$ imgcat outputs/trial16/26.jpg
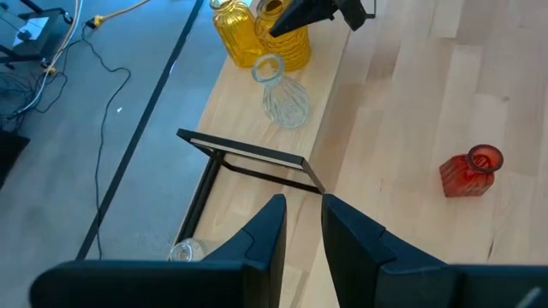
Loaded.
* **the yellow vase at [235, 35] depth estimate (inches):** 15
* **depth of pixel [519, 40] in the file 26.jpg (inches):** 19
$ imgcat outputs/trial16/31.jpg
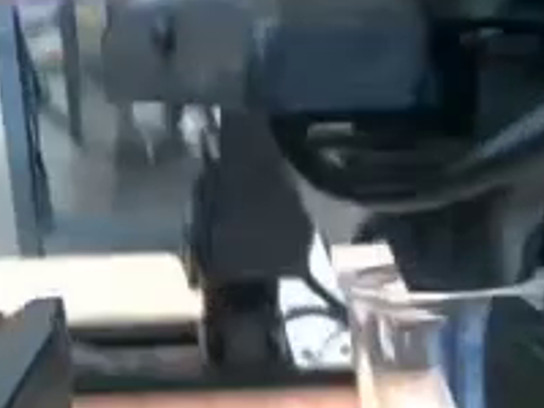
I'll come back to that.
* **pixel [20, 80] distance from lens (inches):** 75
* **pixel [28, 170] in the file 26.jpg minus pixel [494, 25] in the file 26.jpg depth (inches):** 61
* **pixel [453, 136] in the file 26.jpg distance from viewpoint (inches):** 18
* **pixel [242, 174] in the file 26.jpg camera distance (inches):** 22
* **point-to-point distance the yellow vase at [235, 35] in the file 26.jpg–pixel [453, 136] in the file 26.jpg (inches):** 15
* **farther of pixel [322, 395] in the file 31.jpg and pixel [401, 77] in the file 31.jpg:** pixel [322, 395] in the file 31.jpg
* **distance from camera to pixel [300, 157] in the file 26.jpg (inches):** 13
